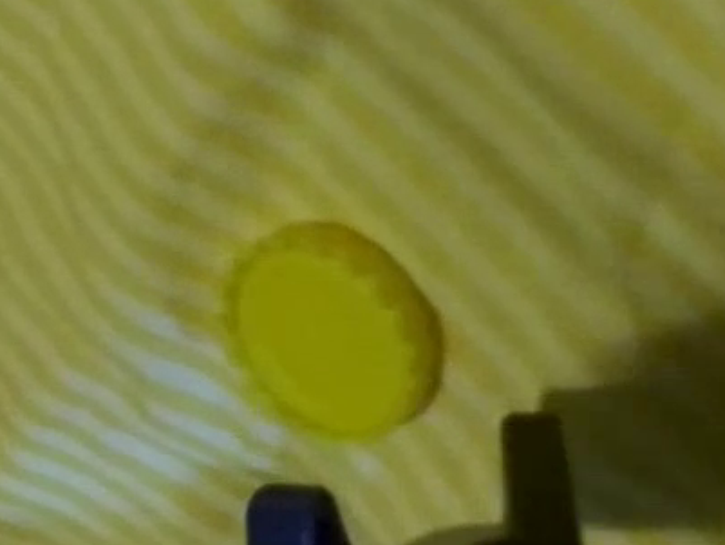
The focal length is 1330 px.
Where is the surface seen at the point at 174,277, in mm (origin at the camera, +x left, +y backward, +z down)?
(28, -202, 1)

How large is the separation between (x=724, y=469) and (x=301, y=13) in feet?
0.25

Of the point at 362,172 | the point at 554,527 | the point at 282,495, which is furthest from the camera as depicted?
the point at 282,495

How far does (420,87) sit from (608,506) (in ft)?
0.19

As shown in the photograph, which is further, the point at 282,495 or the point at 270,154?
the point at 282,495

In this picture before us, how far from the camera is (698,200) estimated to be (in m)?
0.14

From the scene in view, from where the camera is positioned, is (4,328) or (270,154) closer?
(270,154)

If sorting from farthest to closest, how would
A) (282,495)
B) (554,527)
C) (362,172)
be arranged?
(282,495)
(362,172)
(554,527)

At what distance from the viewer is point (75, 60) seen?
0.20 meters

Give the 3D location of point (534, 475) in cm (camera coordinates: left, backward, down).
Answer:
(-1.9, -14.6, 2.3)

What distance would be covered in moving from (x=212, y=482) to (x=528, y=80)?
0.323ft

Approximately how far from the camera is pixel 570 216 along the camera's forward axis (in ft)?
0.51

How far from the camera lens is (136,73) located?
7.44 inches

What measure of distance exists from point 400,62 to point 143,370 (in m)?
0.08

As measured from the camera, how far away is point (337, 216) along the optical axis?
17.9 cm

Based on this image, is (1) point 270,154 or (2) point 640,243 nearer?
(2) point 640,243

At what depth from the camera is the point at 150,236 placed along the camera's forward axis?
0.660 ft

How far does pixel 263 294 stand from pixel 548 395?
0.05 metres

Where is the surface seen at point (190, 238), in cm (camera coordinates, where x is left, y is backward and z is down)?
(2.5, -19.6, -0.5)

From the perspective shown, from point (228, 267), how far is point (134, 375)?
34 millimetres

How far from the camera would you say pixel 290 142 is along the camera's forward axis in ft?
0.58

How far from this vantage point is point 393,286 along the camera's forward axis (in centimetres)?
17.8

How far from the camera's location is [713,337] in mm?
150
